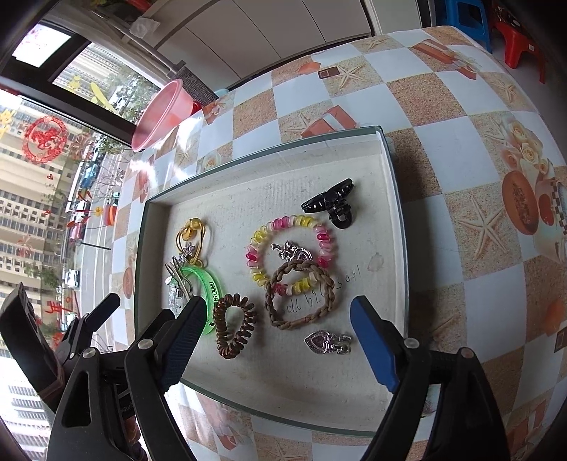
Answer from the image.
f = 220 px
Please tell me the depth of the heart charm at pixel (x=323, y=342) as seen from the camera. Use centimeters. Close to 14.4 centimetres.
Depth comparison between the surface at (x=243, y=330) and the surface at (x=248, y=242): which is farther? The surface at (x=248, y=242) is deeper.
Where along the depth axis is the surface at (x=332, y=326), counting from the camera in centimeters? About 14.8 centimetres.
